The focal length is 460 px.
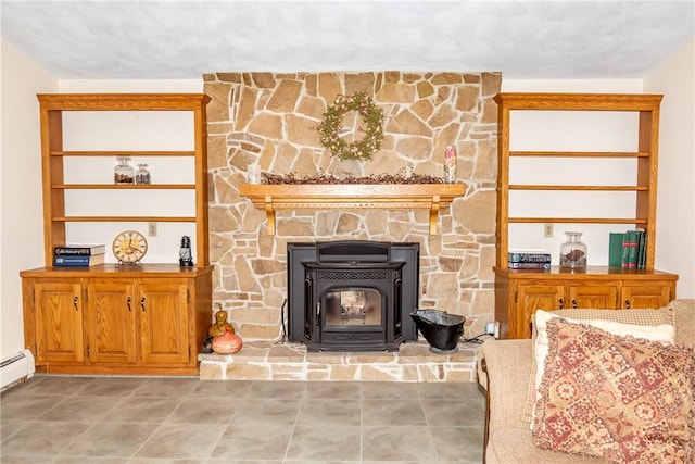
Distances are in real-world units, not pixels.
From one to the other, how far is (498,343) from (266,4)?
95.1 inches

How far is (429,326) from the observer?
3.62 m

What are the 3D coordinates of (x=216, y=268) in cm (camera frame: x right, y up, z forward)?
(-115, -32, 408)

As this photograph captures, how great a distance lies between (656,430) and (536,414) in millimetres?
374

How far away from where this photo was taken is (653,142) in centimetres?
377

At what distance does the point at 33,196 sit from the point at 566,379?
13.1 feet

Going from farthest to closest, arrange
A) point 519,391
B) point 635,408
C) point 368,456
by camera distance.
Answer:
1. point 368,456
2. point 519,391
3. point 635,408

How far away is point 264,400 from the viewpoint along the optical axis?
322 cm

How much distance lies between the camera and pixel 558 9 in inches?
115

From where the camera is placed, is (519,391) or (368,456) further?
(368,456)

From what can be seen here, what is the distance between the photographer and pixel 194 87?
13.4 ft

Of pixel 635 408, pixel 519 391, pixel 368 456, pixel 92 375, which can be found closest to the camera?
pixel 635 408

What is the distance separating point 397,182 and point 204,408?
7.00ft

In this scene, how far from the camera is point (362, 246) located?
155 inches

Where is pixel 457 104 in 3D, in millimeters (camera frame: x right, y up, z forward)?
(949, 1094, 4000)

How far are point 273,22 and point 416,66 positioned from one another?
1.31 metres

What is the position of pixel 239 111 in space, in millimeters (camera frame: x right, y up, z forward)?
(-937, 1046, 4031)

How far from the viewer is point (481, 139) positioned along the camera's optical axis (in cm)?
400

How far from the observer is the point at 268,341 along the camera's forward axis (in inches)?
157

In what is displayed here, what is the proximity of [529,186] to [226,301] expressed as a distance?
275cm

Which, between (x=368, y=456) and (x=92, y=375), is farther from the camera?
(x=92, y=375)

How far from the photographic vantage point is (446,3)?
288cm

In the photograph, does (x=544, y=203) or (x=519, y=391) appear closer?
(x=519, y=391)
